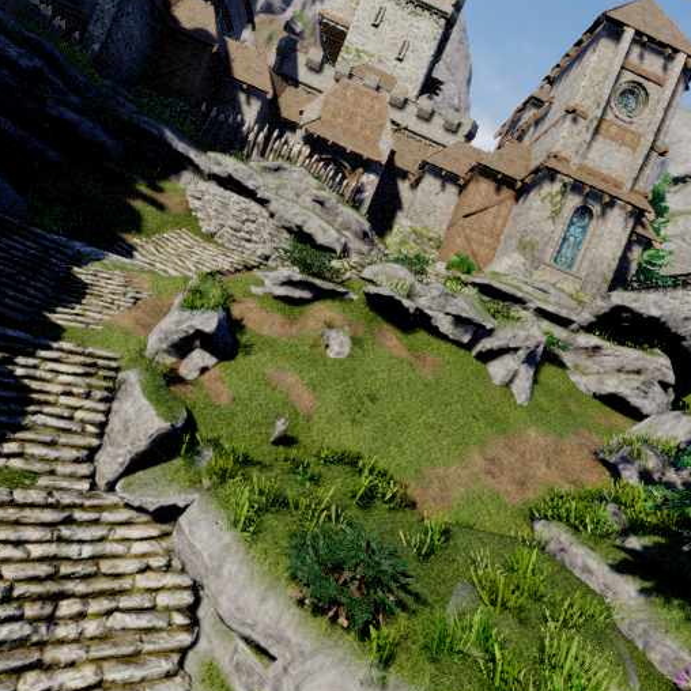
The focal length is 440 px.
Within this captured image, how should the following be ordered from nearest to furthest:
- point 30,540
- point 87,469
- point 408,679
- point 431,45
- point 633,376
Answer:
point 408,679
point 30,540
point 87,469
point 633,376
point 431,45

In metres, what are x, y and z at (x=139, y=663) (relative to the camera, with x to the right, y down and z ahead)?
(-3.32, 5.14, 7.34)

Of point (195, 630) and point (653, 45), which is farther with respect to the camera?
point (653, 45)

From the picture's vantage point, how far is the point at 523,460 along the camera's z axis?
1382 centimetres

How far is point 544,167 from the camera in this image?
23707 mm

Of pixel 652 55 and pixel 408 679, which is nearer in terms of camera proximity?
pixel 408 679

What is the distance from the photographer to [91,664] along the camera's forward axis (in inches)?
282

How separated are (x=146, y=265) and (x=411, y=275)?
32.7ft

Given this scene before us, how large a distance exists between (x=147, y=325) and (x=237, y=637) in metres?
8.52

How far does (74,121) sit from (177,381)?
13.0 m

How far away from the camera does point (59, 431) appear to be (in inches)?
387

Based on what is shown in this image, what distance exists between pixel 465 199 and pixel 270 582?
83.7 ft

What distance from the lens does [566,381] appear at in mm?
19242

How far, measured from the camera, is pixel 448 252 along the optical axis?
27.2 metres

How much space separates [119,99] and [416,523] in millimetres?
21394

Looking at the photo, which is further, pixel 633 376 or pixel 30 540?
pixel 633 376

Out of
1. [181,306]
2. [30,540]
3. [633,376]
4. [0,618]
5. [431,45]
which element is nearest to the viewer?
[0,618]

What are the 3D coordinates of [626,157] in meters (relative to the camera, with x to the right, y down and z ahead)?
(16.30, -10.92, 24.23)

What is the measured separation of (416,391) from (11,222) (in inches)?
540

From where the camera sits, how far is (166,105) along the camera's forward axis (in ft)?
83.9

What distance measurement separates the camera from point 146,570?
848 cm

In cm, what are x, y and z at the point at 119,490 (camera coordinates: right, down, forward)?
(-456, 292, 910)

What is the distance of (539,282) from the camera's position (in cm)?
2274
